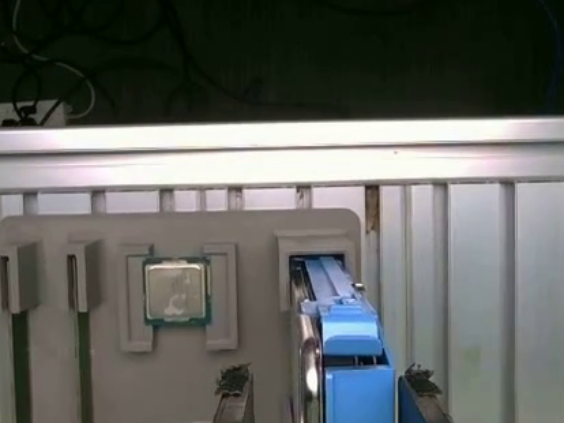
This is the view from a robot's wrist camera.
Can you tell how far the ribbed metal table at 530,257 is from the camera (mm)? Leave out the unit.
319
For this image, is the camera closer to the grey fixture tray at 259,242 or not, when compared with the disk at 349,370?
no
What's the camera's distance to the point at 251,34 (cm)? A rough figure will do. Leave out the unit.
113
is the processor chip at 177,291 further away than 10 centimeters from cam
yes
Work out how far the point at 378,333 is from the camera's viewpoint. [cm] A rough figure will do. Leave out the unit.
16
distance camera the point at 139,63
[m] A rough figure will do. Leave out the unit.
1.13
